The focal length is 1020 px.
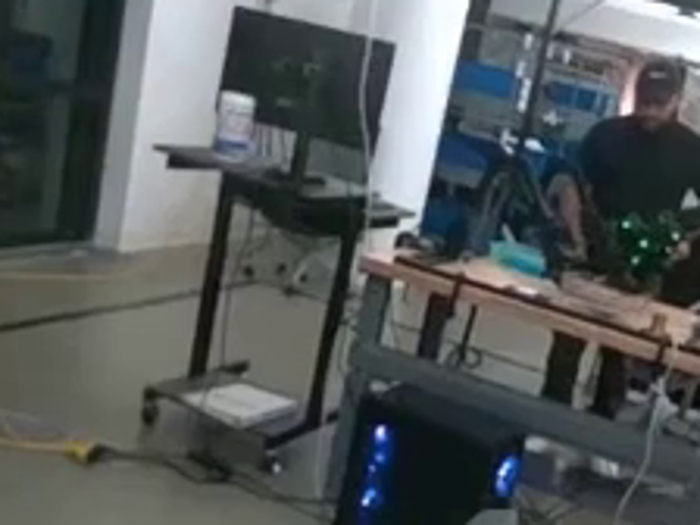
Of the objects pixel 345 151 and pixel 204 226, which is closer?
pixel 345 151

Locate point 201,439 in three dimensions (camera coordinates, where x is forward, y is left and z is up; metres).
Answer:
(3.587, 0.495, -0.615)

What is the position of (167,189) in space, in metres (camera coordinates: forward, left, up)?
(5.931, 0.968, 0.386)

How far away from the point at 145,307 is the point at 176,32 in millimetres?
1484

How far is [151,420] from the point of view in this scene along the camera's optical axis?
373.7 cm

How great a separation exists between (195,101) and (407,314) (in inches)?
104.30

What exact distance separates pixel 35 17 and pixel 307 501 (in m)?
3.054

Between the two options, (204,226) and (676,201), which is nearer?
(676,201)

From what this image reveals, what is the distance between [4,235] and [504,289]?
3.208 m

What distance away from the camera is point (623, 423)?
2900mm

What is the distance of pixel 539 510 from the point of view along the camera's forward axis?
3054 millimetres

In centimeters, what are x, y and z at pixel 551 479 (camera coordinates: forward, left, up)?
(306.4, -63.0, -67.8)

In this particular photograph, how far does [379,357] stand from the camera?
3.184 m

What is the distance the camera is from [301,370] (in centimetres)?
433.4

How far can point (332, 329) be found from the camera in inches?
144.68

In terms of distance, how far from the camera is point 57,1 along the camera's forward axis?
5.398 meters

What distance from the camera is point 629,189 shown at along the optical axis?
3.518 meters

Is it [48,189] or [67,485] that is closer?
[67,485]

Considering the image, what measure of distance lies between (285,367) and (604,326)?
1.805 meters

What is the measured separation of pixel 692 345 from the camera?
2.834 metres

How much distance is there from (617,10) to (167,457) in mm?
2640
